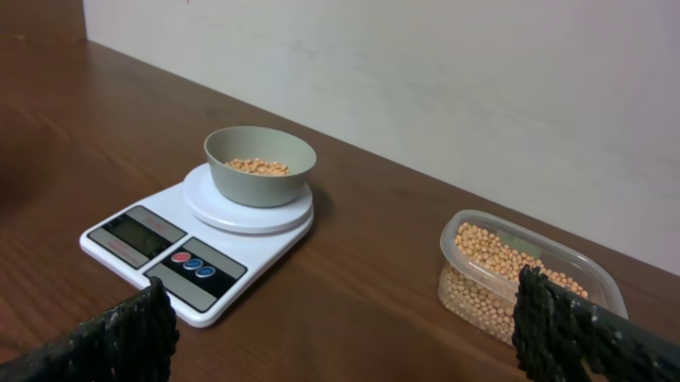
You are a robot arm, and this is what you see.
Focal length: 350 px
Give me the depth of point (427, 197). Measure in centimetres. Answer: Its depth is about 55.2 centimetres.
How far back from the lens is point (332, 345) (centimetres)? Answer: Around 28.5 centimetres.
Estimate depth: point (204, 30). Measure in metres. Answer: It's roughly 0.731 metres from the lens.
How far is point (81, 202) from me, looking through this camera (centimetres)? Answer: That's 36.9 centimetres.
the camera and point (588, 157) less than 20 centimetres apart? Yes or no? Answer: No.
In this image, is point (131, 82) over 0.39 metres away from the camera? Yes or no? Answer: Yes.
